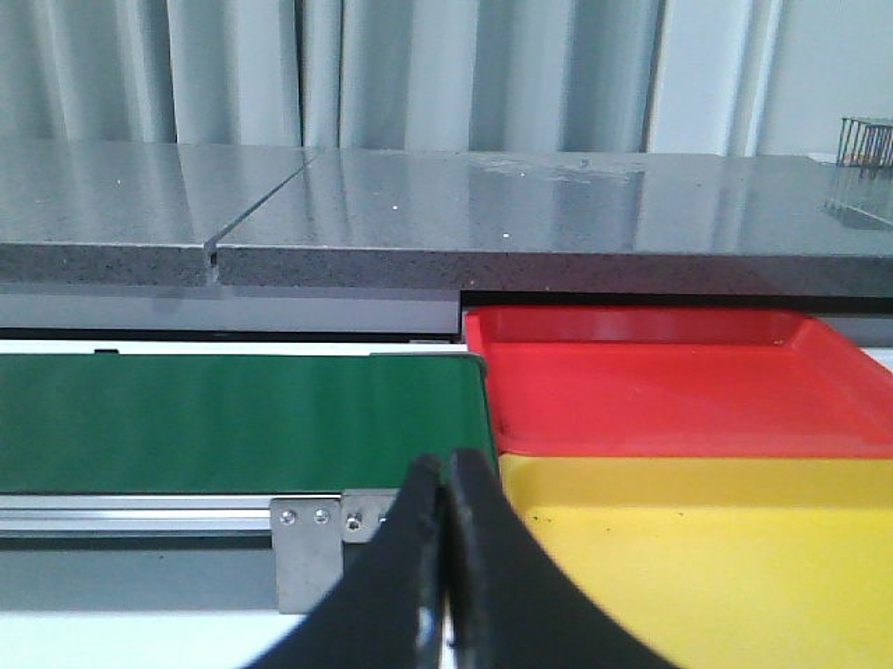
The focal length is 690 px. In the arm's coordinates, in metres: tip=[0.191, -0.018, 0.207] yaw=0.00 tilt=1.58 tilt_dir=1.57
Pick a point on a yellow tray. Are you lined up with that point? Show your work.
Yellow tray: at (733, 563)
Spot straight below the gripper: below the image
Offset right in the image ≈ 0.146 m
Offset up in the image ≈ 0.212 m
Image right, in the arm's axes = (cos(yaw), sin(yaw)) = (cos(0.00), sin(0.00)) = (1.000, 0.000)
Image up, in the arm's axes = (-sin(yaw), cos(yaw)) = (0.000, 1.000)
Move = offset right × image right + offset up × image up = 0.146 × (1.000, 0.000) + 0.212 × (0.000, 1.000) = (0.146, 0.212) m
New position = tip + move = (0.191, -0.018) + (0.146, 0.212) = (0.337, 0.194) m
Distance to move = √(0.146² + 0.212²) = 0.257 m
Lined up (within 0.02 m)? 0.257 ≥ 0.02, so no
